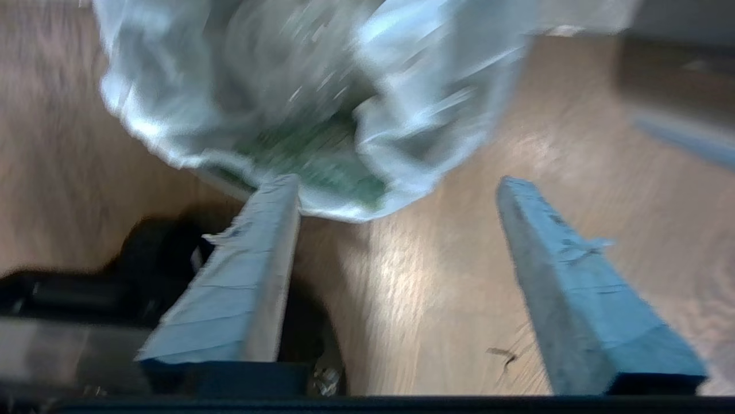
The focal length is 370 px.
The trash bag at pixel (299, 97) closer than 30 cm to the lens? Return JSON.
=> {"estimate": true}
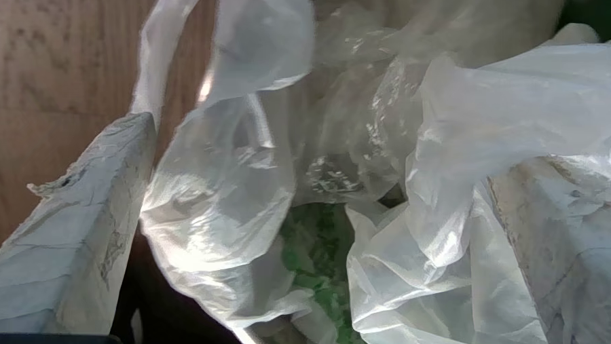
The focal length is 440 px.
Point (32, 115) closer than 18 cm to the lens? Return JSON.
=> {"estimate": false}
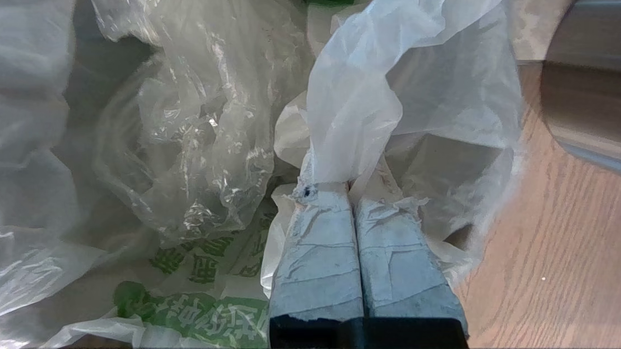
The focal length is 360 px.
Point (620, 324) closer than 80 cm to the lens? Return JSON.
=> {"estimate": true}
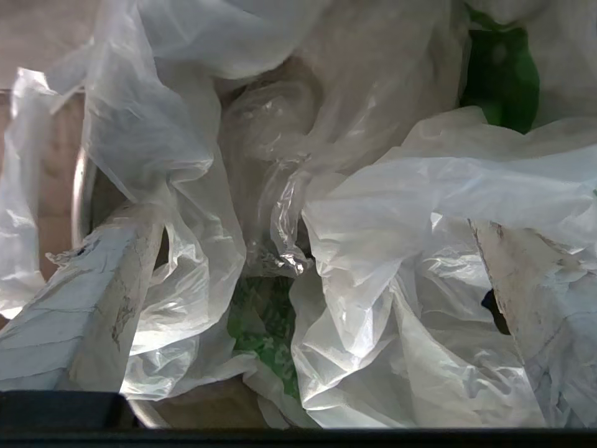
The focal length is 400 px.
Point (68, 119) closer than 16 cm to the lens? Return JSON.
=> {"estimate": false}
